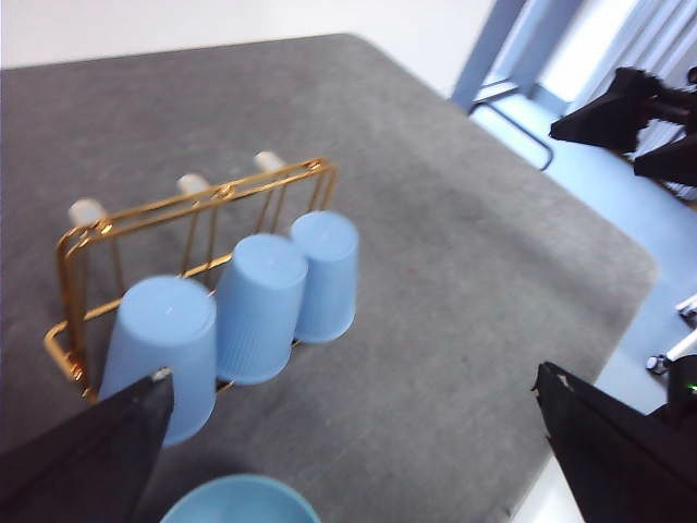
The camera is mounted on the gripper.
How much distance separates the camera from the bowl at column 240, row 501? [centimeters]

36.1cm

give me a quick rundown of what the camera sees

A dark grey tabletop holds a gold wire rack with three light blue cups upside down in front of it. Part of a round blue item shows at the bottom edge, and dark gripper fingers come in from the lower corners. More black robot hardware and a bright floor are visible off to the right.

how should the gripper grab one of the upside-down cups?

Gently, around its sides

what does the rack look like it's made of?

It looks like gold-coloured metal wire.

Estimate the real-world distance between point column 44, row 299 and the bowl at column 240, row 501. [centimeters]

26.3cm

